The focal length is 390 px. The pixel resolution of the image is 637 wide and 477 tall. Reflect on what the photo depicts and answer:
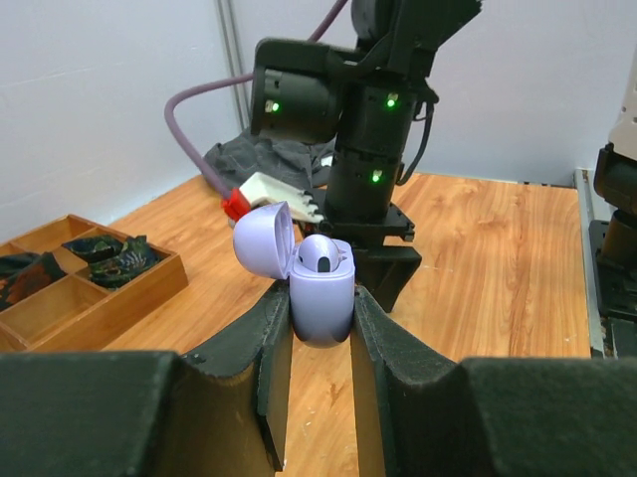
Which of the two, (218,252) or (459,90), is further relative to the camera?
(459,90)

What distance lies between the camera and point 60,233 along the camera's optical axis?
1.927 feet

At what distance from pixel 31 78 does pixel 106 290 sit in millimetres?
361

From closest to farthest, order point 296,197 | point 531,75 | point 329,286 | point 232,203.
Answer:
1. point 329,286
2. point 232,203
3. point 296,197
4. point 531,75

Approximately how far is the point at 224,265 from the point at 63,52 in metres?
0.413

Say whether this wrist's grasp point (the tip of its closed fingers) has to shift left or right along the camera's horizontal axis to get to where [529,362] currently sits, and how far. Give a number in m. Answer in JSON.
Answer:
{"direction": "right", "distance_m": 0.019}

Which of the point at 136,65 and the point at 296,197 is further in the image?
the point at 136,65

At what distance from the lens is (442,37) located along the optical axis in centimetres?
25.3

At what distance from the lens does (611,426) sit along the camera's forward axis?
0.031m

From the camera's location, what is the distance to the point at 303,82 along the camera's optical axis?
0.269m

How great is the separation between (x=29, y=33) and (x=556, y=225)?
2.596 ft

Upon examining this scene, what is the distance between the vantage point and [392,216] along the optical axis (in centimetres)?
34.0

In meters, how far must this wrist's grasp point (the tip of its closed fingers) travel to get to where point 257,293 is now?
0.341

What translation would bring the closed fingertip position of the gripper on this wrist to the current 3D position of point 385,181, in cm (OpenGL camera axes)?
(4.9, 6.7, -16.2)

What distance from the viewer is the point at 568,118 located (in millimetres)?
672

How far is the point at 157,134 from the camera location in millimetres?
756

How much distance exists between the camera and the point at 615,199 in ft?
1.320

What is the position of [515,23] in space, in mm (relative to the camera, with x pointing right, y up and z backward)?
(315, 363, -636)

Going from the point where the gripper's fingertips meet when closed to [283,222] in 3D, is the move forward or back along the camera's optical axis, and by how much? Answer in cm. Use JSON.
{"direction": "back", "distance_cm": 2.0}

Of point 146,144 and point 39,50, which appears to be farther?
point 146,144

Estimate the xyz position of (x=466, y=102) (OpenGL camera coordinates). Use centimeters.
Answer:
(26.8, 26.3, -73.0)

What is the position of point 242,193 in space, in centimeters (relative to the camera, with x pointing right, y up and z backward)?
(-6.5, 3.8, -30.6)

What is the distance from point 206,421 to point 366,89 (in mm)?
278

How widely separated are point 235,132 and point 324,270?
3.002 feet

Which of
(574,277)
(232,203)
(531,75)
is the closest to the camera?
(232,203)

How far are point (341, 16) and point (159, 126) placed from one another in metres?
0.415

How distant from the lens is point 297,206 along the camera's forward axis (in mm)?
319
